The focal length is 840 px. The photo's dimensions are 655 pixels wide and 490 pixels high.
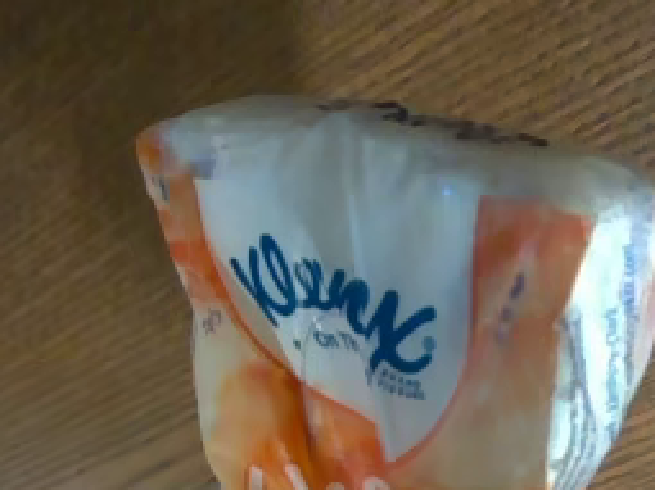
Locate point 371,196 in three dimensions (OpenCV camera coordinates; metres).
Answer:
(0.004, -0.005, 0.081)

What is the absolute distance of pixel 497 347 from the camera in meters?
0.07

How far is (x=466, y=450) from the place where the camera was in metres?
0.08

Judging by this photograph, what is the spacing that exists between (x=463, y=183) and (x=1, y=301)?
15.2 cm

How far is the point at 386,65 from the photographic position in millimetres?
157

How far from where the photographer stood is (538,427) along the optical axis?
0.245 feet

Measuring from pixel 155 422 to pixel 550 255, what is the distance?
14.6 centimetres

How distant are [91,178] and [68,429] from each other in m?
0.07

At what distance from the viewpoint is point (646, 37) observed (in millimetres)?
142

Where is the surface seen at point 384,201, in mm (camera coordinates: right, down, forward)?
(6, -4, 80)

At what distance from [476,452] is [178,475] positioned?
0.14 m

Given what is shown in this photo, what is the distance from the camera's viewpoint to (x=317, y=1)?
0.517 ft

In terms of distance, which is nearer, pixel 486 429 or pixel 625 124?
pixel 486 429

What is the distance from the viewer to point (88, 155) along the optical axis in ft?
0.60

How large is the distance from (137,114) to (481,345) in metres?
0.12

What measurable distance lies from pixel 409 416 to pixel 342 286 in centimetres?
1.4

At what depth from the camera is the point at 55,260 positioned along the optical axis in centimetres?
19.3

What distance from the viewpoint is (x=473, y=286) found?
0.08m

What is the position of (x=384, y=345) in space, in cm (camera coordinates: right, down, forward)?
(0.6, 1.0, 8.0)

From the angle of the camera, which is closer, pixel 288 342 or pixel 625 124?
pixel 288 342
